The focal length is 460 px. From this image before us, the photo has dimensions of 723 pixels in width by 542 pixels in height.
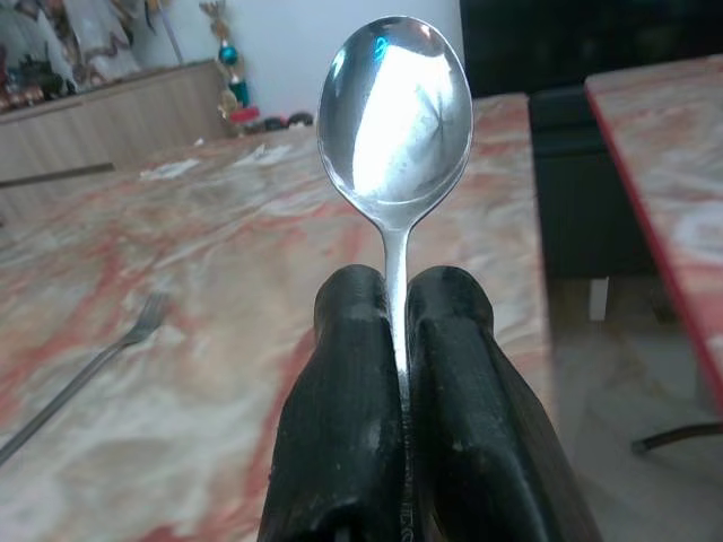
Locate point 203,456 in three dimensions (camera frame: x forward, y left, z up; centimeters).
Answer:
(24.6, 8.4, -10.2)

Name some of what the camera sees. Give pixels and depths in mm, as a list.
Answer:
- fork [88,369]: 341 mm
- metal spoon [395,106]: 119 mm

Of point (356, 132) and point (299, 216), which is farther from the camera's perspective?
point (299, 216)

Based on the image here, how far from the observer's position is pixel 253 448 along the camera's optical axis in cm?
24.4

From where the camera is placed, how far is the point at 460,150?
0.385 feet

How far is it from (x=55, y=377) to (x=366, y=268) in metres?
0.34

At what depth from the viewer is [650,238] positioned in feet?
1.07

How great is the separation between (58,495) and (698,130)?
0.63m

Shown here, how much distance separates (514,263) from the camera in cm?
34.4

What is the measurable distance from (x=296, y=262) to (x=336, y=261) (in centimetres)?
4.0

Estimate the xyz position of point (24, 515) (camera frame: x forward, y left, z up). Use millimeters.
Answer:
(235, 172, -128)

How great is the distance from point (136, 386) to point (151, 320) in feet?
0.28

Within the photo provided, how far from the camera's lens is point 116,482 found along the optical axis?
0.793ft

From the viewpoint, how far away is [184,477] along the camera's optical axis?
0.24m

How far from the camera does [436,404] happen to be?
0.212ft

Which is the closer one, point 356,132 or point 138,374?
point 356,132

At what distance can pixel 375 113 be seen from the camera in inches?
4.69
